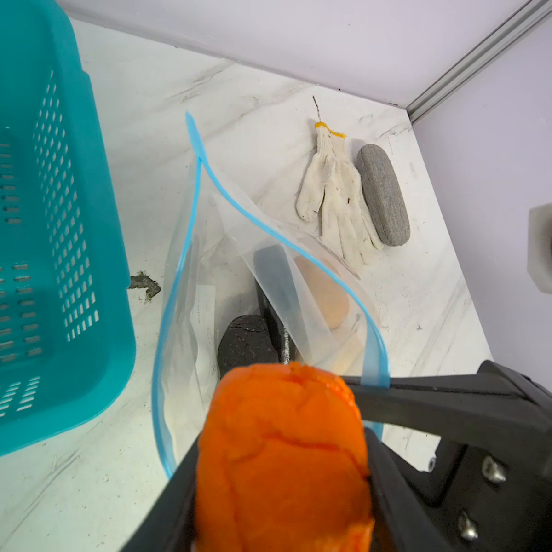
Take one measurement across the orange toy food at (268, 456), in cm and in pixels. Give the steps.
True size: about 3.9 cm
Edge pixels: (198, 456), (367, 456)
Size in the image = 367 - 198 = 169 px
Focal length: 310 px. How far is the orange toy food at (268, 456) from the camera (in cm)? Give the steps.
Depth = focal length * true size / size in the image = 310 * 3.9 / 169 = 7.2 cm
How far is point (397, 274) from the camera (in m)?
0.501
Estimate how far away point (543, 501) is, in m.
0.092
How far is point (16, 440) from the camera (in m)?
0.144
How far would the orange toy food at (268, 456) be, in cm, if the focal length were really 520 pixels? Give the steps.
Depth = focal length * true size / size in the image = 520 * 3.9 / 169 = 12.0 cm
